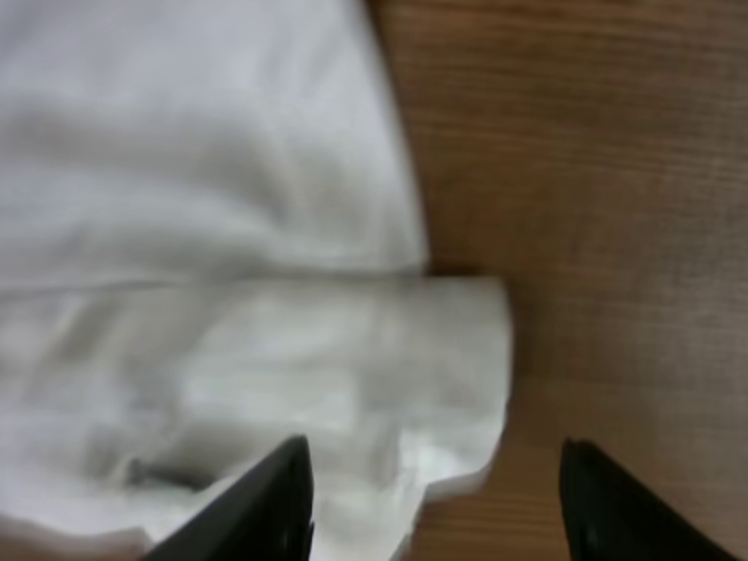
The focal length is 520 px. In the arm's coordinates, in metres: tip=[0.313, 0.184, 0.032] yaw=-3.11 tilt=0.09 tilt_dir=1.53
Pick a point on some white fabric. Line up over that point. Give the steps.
White fabric: pixel (172, 156)
Going straight down, the gripper lands at: (450, 325)
Gap right in the picture ≈ -0.059 m
Gap up in the picture ≈ 0.044 m
Picture right, in the arm's axes = (cos(yaw), sin(yaw)) = (cos(-3.11), sin(-3.11)) = (-1.000, -0.032)
Picture up, in the arm's axes = (-sin(yaw), cos(yaw)) = (0.032, -1.000)
Move = gap right × picture right + gap up × picture up = -0.059 × (-1.000, -0.032) + 0.044 × (0.032, -1.000) = (0.060, -0.042) m
New position = tip + move = (0.313, 0.184) + (0.060, -0.042) = (0.373, 0.142) m
Distance to move = √(0.060² + (-0.042)²) = 0.073 m
Lined up before the move (within 0.02 m)? 0.073 ≥ 0.02, so no
